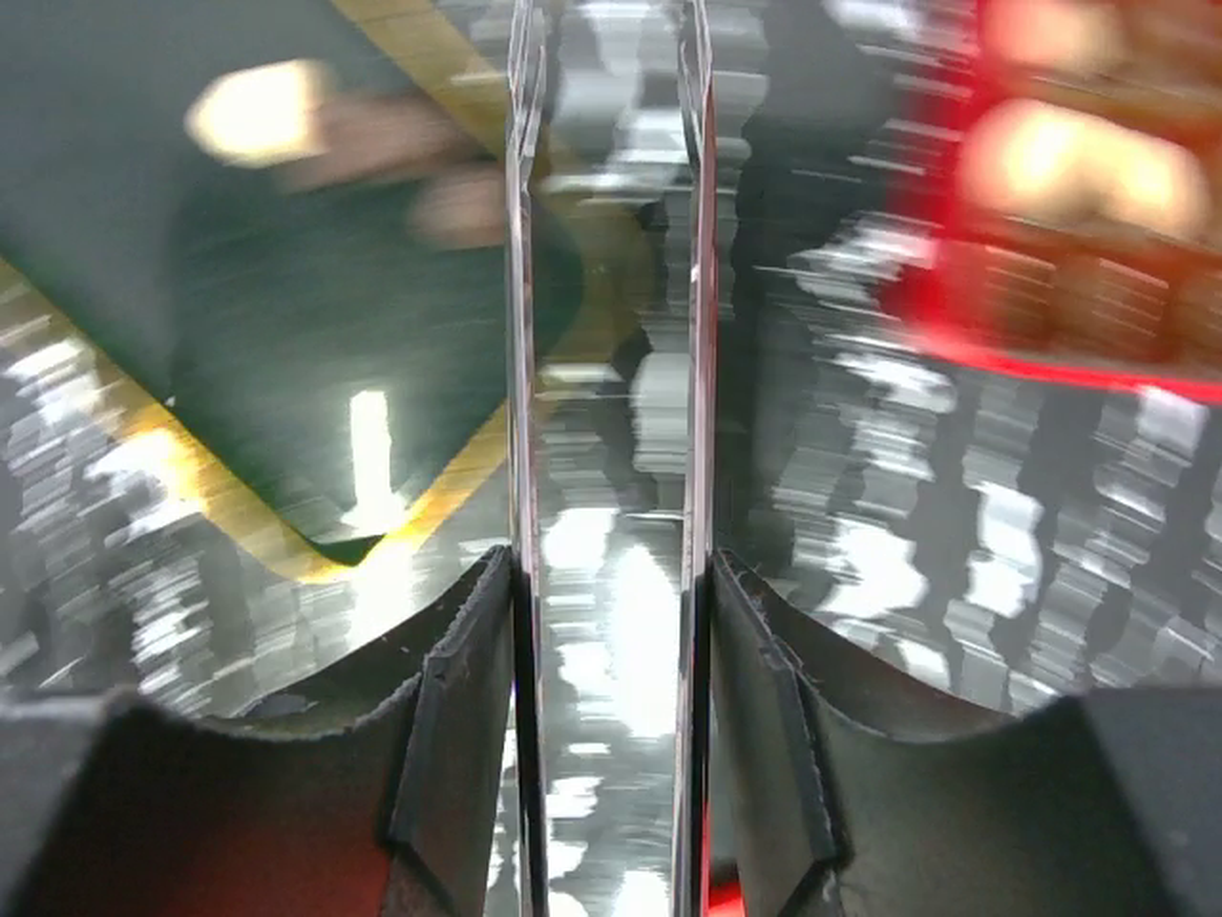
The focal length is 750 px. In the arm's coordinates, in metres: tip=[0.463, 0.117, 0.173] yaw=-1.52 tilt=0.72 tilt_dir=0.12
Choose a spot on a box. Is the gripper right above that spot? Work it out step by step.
Box: pixel (1089, 230)
Going straight down, the gripper lands at: (637, 453)
Error right in the image ≈ 0.170 m
Error up in the image ≈ 0.086 m
Image right, in the arm's axes = (cos(yaw), sin(yaw)) = (cos(-1.52), sin(-1.52)) = (0.051, -0.999)
Image up, in the arm's axes = (-sin(yaw), cos(yaw)) = (0.999, 0.051)
Move = error right × image right + error up × image up = 0.170 × (0.051, -0.999) + 0.086 × (0.999, 0.051) = (0.095, -0.165) m
New position = tip + move = (0.463, 0.117) + (0.095, -0.165) = (0.558, -0.048) m
Length of the move = √(0.095² + (-0.165)²) = 0.190 m
Lined up (within 0.02 m)? 0.190 ≥ 0.02, so no
